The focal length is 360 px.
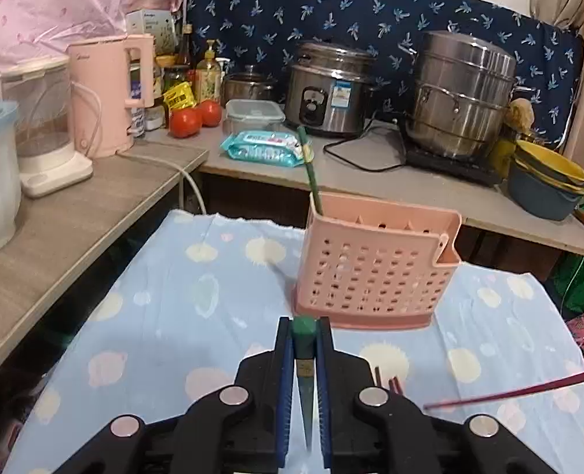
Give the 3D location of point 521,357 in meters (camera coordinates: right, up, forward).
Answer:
(0.317, -0.169, 0.400)

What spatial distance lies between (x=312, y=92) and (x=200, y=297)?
68.7cm

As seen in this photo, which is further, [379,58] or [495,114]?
[379,58]

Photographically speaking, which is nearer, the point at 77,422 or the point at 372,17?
the point at 77,422

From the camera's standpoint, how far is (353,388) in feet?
0.262

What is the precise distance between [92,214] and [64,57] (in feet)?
0.985

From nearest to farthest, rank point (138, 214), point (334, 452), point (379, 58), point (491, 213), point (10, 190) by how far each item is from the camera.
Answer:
point (334, 452)
point (10, 190)
point (138, 214)
point (491, 213)
point (379, 58)

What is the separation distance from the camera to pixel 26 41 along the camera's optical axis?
509 millimetres

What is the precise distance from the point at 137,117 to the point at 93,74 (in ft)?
0.760

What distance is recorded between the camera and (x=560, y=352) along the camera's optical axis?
1.343 feet

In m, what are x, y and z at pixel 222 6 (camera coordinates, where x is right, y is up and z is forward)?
(-0.258, 0.836, 1.078)

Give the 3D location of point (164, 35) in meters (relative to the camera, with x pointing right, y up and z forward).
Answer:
(-0.451, 0.702, 1.047)

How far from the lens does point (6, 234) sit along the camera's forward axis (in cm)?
38.1

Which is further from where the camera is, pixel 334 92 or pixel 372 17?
pixel 372 17

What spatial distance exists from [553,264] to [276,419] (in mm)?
1056

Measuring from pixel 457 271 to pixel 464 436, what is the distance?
559mm

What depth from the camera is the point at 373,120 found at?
48.67 inches

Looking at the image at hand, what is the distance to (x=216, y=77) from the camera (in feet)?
3.433

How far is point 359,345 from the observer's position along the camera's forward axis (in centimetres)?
40.1

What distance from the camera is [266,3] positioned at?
1.047 m

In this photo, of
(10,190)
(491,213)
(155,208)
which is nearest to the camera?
(10,190)

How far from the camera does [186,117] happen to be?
84.1cm

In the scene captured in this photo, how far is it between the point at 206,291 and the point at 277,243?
0.153 meters
